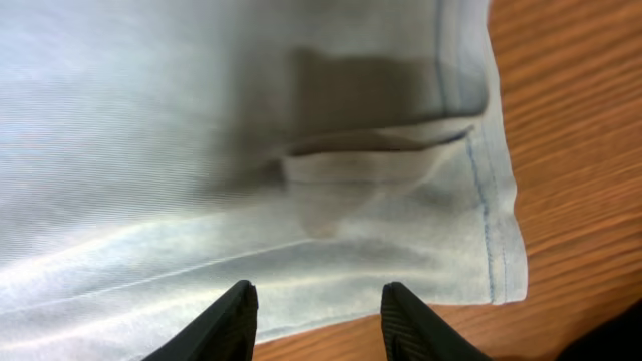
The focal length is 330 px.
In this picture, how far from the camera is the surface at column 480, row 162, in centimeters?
About 13.3 centimeters.
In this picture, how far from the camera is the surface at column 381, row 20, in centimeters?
About 10.9 centimeters.
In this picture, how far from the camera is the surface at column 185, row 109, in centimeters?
About 12.3 centimeters.
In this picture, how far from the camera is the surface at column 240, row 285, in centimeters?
About 8.7 centimeters.
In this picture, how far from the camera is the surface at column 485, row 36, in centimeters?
About 11.3 centimeters.
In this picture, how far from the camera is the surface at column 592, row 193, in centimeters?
About 15.2 centimeters.
